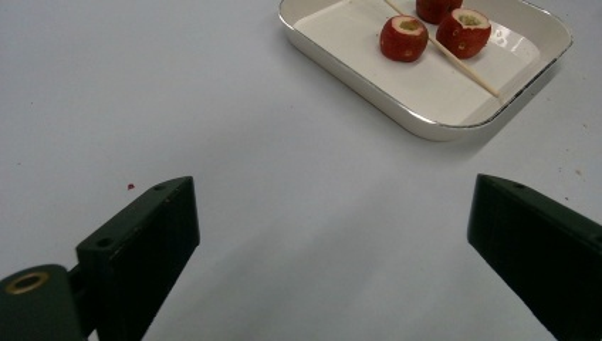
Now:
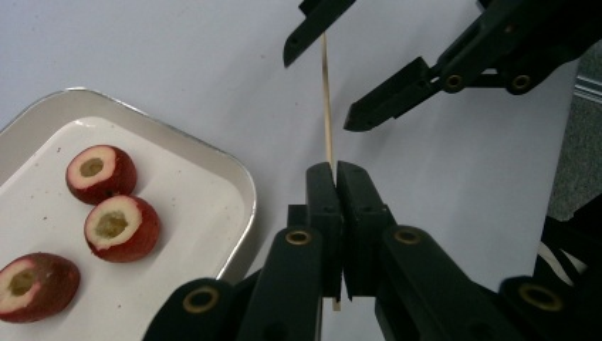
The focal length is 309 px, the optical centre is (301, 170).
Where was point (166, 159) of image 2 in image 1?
hidden
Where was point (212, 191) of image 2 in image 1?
[510, 38]
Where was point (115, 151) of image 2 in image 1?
out of view
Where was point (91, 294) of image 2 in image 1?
[428, 62]
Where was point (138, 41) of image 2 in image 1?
out of view
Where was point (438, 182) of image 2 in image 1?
out of view
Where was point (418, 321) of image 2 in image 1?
on the gripper
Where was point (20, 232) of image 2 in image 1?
[369, 21]
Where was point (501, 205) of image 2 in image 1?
out of view
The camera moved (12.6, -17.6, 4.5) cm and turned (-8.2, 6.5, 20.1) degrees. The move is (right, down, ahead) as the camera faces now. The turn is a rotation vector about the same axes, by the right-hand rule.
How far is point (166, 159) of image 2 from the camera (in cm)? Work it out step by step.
In image 1: hidden, so can't triangulate
Estimated depth ≈ 17.5 cm
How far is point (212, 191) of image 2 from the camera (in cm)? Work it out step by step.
In image 1: (510, 38)
Lens distortion: small
Without the rotation = (510, 38) rotated by (8.2, -6.5, -20.1) degrees = (413, -69)
Parallax in y = -69 − 191 = -260 px
Pixels from centre = -69 − 170 = -239 px
Depth = (focal length × move down − pixels from centre × move ahead) ÷ parallax = (309 × (-17.6) − (-239) × 4.5) ÷ (-260) = (-5438.4 − (-1075.5)) ÷ (-260) = -4362.9 ÷ (-260) = 16.8 cm
